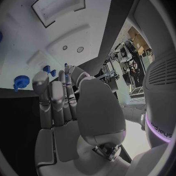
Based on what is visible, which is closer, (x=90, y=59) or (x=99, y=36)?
(x=99, y=36)

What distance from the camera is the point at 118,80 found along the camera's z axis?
3.051 m

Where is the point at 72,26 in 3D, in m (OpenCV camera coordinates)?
(-0.030, -0.103, 0.084)

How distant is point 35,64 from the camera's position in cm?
10.5

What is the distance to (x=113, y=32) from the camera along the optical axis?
0.485ft

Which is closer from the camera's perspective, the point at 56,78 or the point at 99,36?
the point at 99,36

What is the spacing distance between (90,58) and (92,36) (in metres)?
0.119

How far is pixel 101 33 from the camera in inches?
5.38

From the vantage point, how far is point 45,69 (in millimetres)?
138

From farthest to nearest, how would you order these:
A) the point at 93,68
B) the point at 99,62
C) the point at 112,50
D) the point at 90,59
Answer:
the point at 112,50, the point at 93,68, the point at 99,62, the point at 90,59

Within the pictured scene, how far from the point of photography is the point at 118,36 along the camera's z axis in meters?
1.410

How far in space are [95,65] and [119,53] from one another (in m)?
2.588

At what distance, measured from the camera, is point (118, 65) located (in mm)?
2865

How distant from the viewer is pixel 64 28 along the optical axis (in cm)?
8.2

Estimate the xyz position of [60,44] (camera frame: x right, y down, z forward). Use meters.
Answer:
(-0.064, -0.084, 0.107)

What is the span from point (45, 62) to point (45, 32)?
0.272 ft

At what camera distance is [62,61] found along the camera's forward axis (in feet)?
0.554

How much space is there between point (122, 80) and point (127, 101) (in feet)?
3.923

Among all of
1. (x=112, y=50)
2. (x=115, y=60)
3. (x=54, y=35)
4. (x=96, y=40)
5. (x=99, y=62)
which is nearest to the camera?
(x=54, y=35)

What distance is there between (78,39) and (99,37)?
71 millimetres

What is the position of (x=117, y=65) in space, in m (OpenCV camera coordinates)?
(1.703, -1.014, 2.883)

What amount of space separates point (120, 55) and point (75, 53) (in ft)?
9.050

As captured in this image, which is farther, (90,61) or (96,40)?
(90,61)
